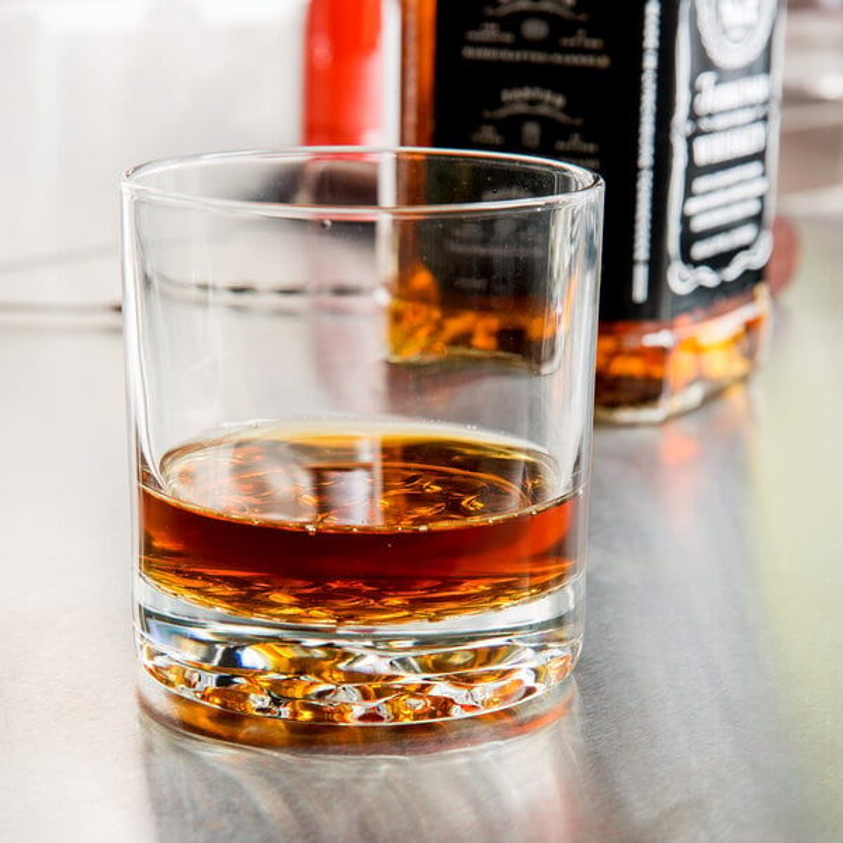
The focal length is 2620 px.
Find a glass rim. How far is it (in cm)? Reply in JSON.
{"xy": [356, 210], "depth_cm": 43.5}
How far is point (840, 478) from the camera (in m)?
0.620
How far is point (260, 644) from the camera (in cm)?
45.0
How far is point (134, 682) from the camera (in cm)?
47.9
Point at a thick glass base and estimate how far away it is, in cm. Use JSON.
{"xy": [364, 663], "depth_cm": 44.8}
